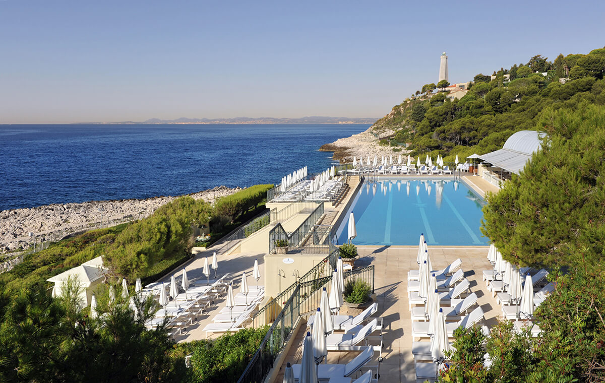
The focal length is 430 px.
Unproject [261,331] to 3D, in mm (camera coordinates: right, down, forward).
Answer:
(-760, 2589, 7953)

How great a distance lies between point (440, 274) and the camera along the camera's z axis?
1126 cm

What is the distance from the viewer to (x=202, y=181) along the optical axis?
2386 inches

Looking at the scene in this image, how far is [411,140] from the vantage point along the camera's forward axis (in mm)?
74625

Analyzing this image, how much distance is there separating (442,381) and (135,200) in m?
45.5

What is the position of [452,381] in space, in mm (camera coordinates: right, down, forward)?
(1256, 1588, 3586)

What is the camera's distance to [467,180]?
29188 millimetres

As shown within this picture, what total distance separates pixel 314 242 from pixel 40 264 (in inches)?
528

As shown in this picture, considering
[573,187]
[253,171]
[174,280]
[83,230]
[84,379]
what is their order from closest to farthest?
[84,379]
[573,187]
[174,280]
[83,230]
[253,171]

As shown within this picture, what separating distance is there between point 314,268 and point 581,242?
19.3 feet

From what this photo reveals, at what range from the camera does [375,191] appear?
1129 inches

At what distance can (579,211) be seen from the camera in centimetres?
719

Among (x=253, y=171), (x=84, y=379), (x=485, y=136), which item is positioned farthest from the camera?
(x=253, y=171)

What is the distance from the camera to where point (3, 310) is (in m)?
3.40

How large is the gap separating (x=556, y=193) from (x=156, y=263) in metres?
13.0

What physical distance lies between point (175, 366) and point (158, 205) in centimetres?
3726

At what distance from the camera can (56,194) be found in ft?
163

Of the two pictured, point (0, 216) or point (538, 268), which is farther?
point (0, 216)

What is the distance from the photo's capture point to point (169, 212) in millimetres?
18562

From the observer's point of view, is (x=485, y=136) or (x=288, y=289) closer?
(x=288, y=289)

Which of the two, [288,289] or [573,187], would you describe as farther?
[288,289]

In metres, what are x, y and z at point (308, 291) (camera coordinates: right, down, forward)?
(0.14, 2.37, 10.25)

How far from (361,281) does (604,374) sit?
6.21 meters
